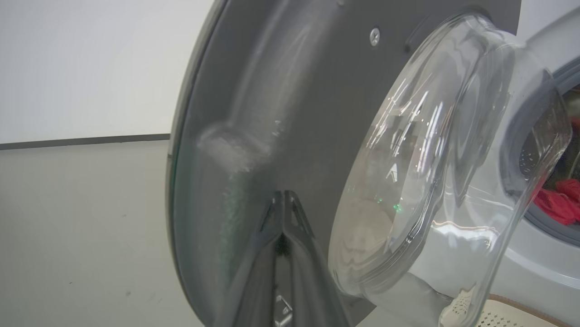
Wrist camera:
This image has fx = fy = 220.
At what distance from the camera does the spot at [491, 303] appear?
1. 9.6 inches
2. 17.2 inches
2

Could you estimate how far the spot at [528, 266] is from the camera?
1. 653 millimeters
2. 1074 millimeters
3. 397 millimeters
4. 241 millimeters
3

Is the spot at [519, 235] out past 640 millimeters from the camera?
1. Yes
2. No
2

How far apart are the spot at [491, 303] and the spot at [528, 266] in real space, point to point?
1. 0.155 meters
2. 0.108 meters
2

